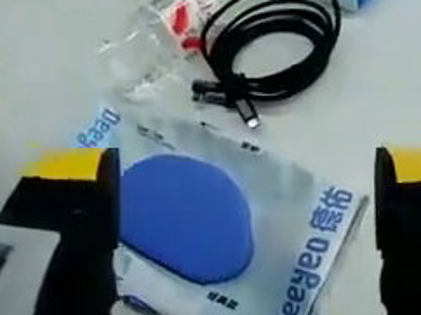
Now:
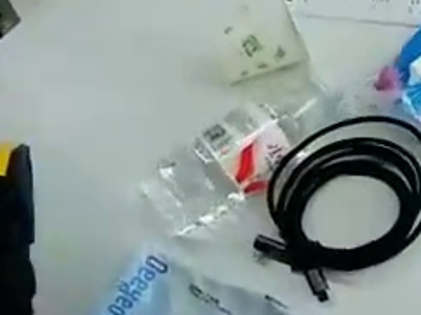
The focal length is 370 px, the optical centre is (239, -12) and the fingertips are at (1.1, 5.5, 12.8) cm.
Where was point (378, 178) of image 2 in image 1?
[294, 31]
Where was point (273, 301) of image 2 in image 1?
[208, 127]
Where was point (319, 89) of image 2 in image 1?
out of view
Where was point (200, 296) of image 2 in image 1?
[147, 135]
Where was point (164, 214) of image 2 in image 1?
[116, 77]
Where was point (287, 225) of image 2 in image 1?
[220, 68]
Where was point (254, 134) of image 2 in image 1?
out of view
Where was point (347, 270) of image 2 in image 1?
[273, 101]
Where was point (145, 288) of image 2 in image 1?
[100, 138]
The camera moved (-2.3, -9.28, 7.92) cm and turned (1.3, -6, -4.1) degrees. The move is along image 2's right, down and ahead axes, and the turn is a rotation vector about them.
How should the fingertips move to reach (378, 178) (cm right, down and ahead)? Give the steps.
Match in image 1: (294, 31)
Lens distortion: too large to triangulate
Depth ≈ 23.5 cm
Right of the camera ≈ 10.4 cm
Down from the camera ≈ 14.2 cm
From the fingertips = (right, down, depth) - fingertips = (10.4, 14.2, 23.5) - (1.1, 5.5, 12.8) = (9.3, 8.7, 10.7) cm
Between the fingers? no
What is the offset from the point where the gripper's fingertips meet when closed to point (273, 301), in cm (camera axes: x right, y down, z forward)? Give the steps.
Match in image 1: (208, 127)
Lens distortion: too large to triangulate
Depth ≈ 16.8 cm
Right of the camera ≈ 2.2 cm
Down from the camera ≈ 19.7 cm
From the fingertips = (right, down, depth) - fingertips = (2.2, 19.7, 16.8) - (1.1, 5.5, 12.8) = (1.1, 14.2, 4.0) cm
Between the fingers? no
